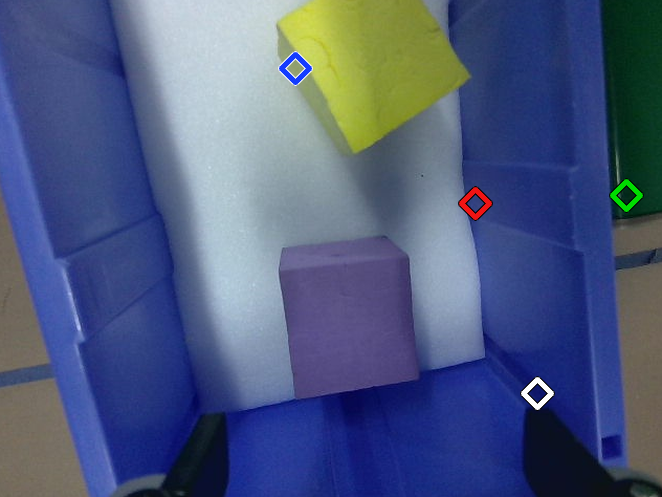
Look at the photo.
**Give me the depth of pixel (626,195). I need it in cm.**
Roughly 24.0 centimeters from the viewpoint.

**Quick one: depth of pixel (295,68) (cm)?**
It's 22.6 centimeters away.

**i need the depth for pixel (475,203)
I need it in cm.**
Approximately 26.2 centimeters.

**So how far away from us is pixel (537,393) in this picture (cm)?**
23.2 centimeters from the camera.

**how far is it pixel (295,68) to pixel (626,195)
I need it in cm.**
Best guess: 17.4 centimeters.

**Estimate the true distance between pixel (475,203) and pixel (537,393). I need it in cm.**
Roughly 10.1 centimeters in a straight line.

